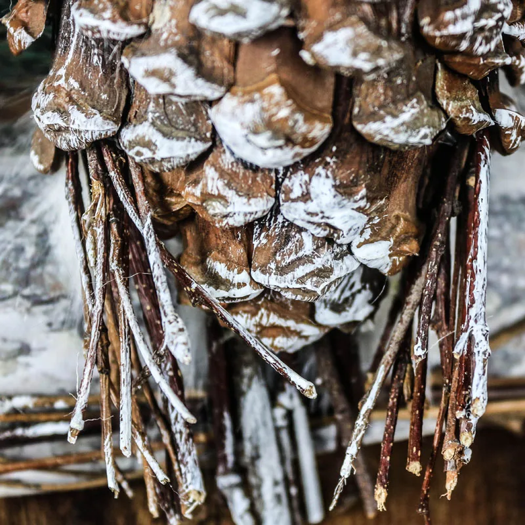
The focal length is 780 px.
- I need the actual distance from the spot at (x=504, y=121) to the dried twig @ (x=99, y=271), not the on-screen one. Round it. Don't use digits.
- nine centimetres
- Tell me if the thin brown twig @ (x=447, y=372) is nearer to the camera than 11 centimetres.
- no
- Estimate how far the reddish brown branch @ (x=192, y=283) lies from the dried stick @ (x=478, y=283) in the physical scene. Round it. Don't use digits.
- six centimetres
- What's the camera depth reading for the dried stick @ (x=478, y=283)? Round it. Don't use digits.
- seventeen centimetres
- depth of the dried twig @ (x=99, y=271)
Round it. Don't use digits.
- seventeen centimetres
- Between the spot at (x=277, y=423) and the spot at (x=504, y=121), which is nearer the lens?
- the spot at (x=504, y=121)
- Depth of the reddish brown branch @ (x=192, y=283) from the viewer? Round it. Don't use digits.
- seventeen centimetres
